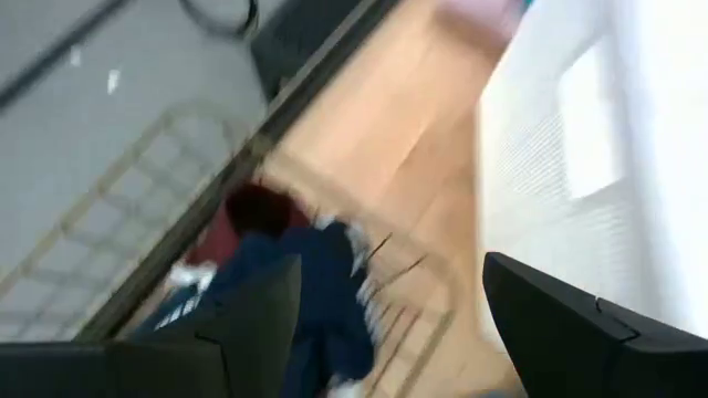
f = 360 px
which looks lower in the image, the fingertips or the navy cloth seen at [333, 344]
the navy cloth seen at [333, 344]

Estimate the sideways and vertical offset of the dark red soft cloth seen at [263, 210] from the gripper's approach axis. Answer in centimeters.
left: 7.3, then down: 3.2

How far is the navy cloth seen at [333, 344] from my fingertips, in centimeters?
12.5

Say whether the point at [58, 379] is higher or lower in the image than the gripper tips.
lower

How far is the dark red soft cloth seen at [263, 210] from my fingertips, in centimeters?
15.1

